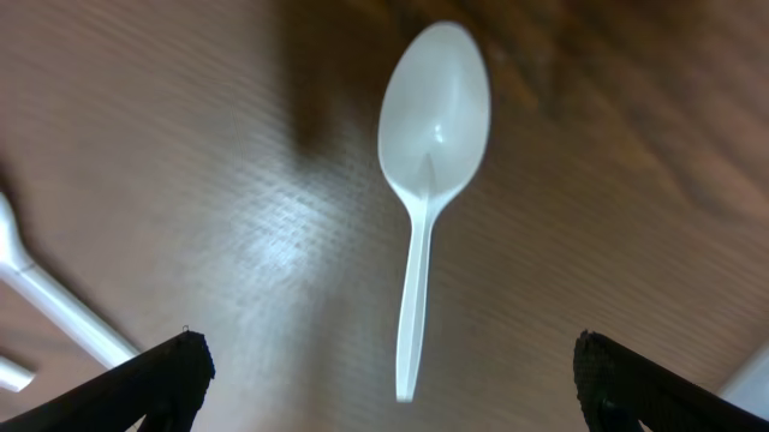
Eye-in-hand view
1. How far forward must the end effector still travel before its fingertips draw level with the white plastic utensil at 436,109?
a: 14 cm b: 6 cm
b
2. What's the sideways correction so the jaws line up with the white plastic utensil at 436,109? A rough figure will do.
2 cm right
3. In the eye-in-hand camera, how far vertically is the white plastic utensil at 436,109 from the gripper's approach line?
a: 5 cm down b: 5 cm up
b
